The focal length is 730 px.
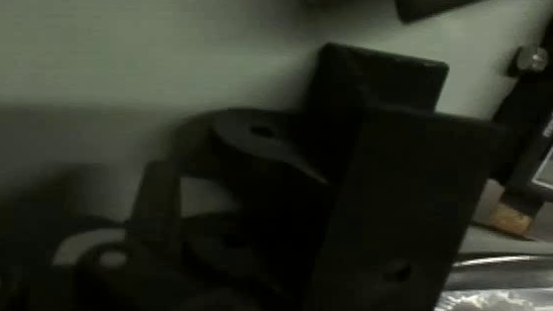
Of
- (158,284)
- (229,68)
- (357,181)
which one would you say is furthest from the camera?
(229,68)

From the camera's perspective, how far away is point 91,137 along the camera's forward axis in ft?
0.565

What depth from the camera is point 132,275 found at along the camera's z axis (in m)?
0.112

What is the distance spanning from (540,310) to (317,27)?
0.097 m

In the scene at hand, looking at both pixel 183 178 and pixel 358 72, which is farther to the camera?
pixel 183 178

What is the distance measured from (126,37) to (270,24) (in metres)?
0.033

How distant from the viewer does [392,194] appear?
0.151 m

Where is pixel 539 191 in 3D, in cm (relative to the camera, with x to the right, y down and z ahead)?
(6.5, 0.9, 18.5)

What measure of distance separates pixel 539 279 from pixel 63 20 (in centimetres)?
14.0

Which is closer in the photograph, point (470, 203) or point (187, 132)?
point (470, 203)

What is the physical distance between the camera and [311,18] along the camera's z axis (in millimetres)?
166

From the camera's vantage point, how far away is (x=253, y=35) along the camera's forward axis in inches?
6.54

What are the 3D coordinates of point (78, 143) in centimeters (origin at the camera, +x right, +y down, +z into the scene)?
(-4.8, -0.3, 17.3)

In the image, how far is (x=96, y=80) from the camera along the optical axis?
16.5 centimetres

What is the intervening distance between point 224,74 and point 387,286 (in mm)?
60

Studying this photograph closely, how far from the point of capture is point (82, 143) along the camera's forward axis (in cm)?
17.3

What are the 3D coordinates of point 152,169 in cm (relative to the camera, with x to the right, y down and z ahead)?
(-2.6, 0.3, 14.8)

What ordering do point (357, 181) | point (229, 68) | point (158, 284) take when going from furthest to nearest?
point (229, 68), point (357, 181), point (158, 284)

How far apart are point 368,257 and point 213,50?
0.058m

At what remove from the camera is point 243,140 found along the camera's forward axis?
163mm

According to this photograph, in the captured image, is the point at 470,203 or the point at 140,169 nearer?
the point at 470,203

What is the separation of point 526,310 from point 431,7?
0.101 metres

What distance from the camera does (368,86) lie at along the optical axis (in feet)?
0.488
